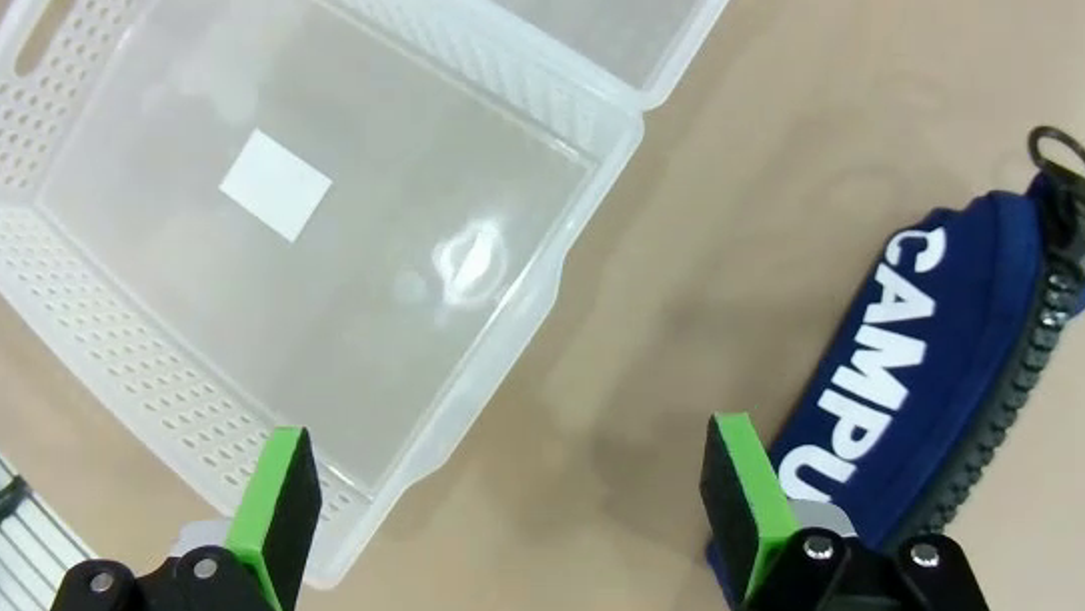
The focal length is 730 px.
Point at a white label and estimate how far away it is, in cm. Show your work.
Location: (269, 181)
Opposite edges: (254, 215), (295, 155)
Size in the image = √((295 − 254)² + (215 − 155)²) = 73 px
Actual size ≈ 3.5 cm
Depth = focal length × actual size / size in the image = 730 × 3.5 / 73 = 35.0 cm
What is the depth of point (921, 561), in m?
0.086
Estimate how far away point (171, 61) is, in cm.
35.6
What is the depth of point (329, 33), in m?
0.343
